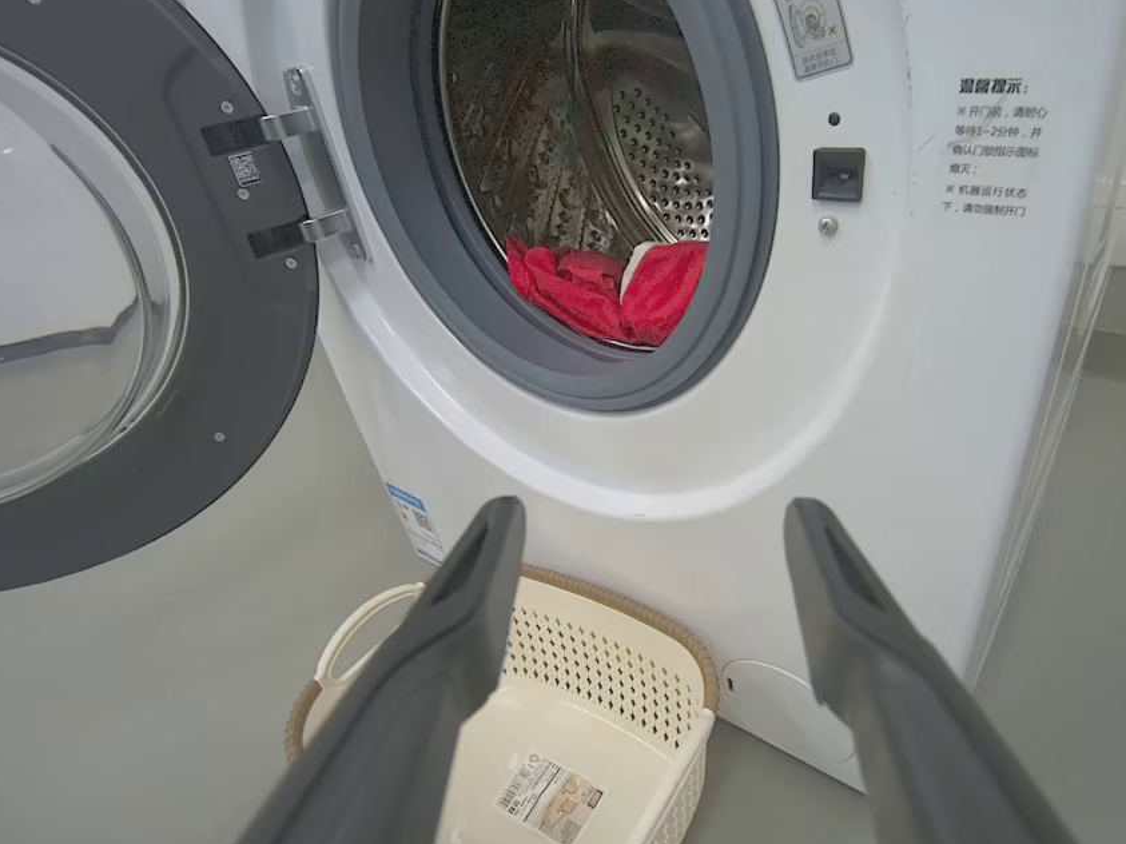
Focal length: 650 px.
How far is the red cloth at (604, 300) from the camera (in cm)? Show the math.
Real size ≈ 6.1 cm
Edge pixels: (604, 338), (606, 255)
Size in pixels = √((606 − 604)² + (338 − 255)²) = 83 px
Depth = focal length × real size ÷ size in pixels = 650 × 6.1 ÷ 83 = 47.8 cm
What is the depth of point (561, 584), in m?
0.536
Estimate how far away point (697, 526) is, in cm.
41.4
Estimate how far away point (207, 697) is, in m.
0.629
